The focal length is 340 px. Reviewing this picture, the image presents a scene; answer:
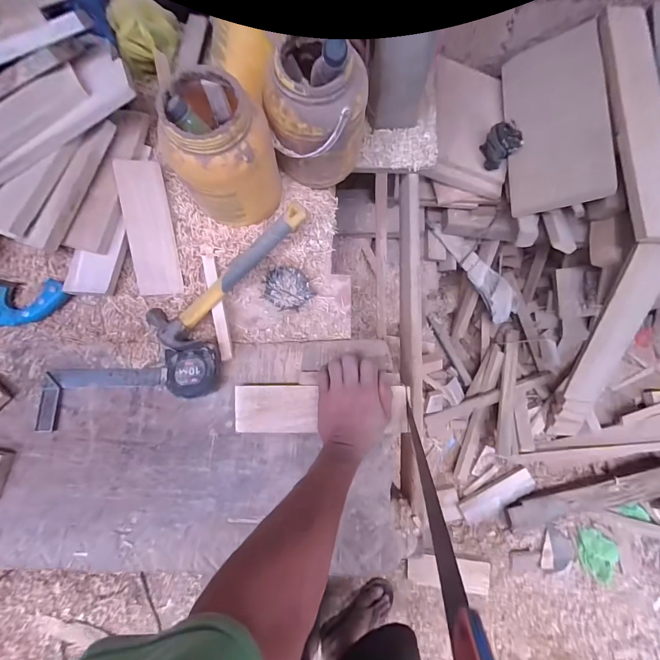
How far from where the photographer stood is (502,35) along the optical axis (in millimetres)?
835

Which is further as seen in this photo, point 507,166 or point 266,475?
point 507,166

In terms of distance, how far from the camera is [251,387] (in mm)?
539

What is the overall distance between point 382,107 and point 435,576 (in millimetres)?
1383

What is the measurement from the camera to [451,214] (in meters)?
0.914

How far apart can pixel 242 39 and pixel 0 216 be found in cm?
47.0

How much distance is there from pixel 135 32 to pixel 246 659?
883mm

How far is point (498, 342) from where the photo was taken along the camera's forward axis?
120.0 centimetres

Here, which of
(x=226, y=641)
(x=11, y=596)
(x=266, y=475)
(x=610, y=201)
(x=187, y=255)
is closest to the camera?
(x=226, y=641)

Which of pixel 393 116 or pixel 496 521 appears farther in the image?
pixel 496 521

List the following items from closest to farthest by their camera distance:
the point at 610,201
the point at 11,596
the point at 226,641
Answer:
the point at 226,641 → the point at 610,201 → the point at 11,596

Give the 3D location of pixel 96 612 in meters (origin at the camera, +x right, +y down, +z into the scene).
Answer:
(-0.752, 0.909, 1.084)

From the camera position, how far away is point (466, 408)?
1.082 m

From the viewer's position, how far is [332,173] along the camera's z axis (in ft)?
2.016

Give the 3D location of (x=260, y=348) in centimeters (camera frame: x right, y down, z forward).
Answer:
(-11.9, 3.2, 58.0)

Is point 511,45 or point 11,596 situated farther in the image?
point 11,596

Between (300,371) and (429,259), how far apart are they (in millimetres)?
609

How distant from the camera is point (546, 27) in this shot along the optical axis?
805 millimetres

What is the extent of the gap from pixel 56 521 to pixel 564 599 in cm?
145.0

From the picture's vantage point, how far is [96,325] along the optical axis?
0.595m

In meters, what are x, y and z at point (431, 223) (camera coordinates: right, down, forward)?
(0.293, -0.307, 0.970)

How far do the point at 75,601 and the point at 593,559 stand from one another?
165.3 cm

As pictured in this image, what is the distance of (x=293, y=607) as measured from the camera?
26.2 centimetres
